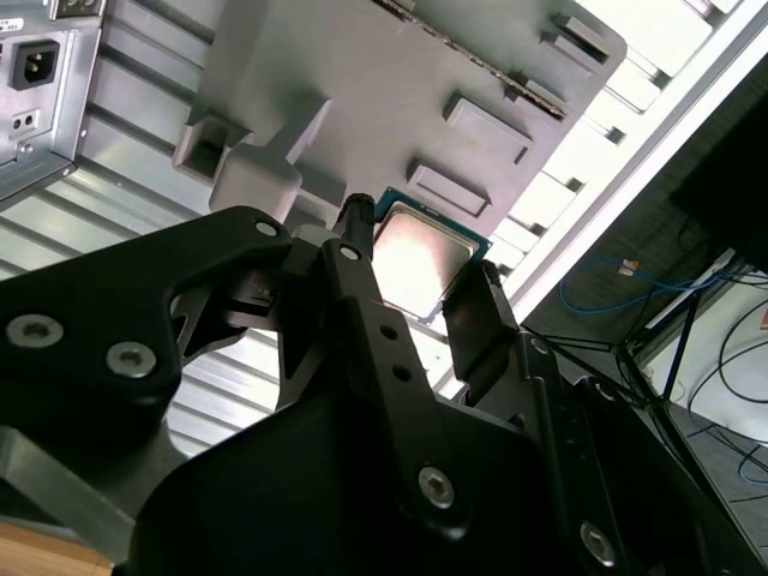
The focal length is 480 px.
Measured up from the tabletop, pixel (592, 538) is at 11 in.
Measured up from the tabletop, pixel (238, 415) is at 0 in.
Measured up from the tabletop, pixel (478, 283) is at 7 in.
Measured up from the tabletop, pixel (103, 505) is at 11 in.
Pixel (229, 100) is 0 in above the tabletop.
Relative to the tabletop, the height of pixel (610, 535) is 11 in.
